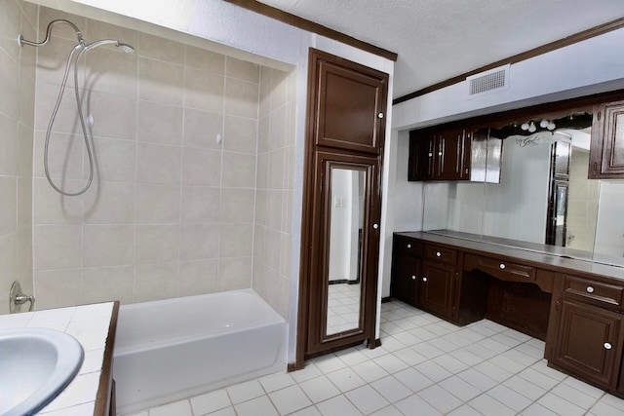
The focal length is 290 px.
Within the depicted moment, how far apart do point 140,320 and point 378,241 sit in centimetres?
190

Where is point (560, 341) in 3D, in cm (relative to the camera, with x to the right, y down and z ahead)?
(183, 98, 211)

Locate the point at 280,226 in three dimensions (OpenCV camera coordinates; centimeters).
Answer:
(-24, 14, 216)

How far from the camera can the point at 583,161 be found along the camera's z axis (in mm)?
2334

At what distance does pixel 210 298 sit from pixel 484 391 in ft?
6.90

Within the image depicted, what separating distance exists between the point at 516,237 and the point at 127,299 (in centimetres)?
362

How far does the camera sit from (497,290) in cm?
291

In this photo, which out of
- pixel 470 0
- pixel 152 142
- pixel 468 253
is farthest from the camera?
pixel 468 253

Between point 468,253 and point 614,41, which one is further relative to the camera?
point 468,253

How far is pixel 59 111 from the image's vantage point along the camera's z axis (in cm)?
188

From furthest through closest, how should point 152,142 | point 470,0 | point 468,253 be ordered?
1. point 468,253
2. point 152,142
3. point 470,0

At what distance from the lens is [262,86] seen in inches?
99.5

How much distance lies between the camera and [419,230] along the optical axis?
141 inches

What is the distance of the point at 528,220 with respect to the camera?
2.87 m

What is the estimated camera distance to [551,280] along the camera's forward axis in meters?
2.16

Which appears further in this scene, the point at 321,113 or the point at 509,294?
the point at 509,294

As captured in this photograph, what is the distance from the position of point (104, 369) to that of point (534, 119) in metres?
3.17

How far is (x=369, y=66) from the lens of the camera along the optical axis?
2223mm

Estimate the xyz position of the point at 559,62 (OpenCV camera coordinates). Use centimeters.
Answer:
(173, -102, 201)

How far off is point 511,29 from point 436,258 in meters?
2.00

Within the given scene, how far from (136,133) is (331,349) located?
7.22ft

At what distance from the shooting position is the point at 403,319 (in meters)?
2.93

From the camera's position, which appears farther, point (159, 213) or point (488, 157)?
point (488, 157)
